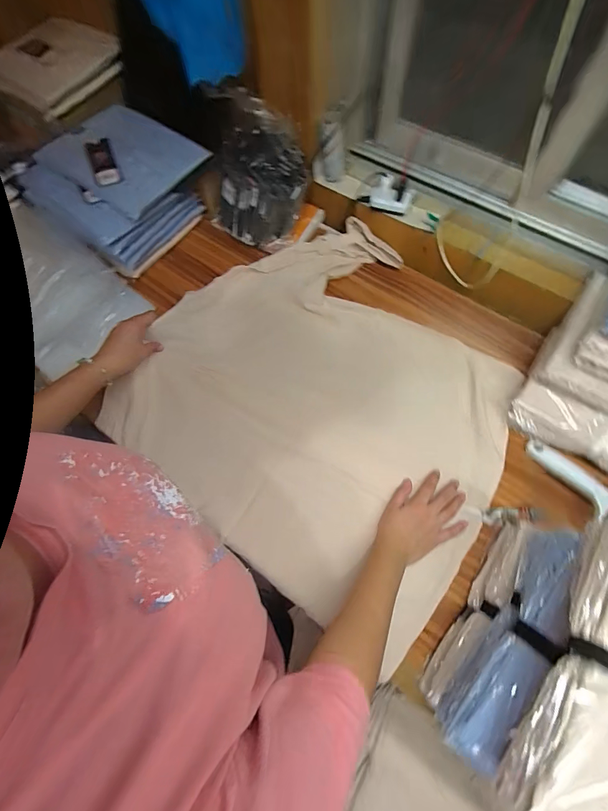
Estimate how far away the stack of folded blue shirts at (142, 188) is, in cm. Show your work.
Opposite edges: (61, 135), (187, 232)
True size: about 32.3 cm
Apparent size = sqrt((187 - 61)^2 + (232 - 135)^2) = 159 px
Focal length: about 350 px
Depth = focal length * true size / apparent size = 350 * 32.3 / 159 = 71.1 cm
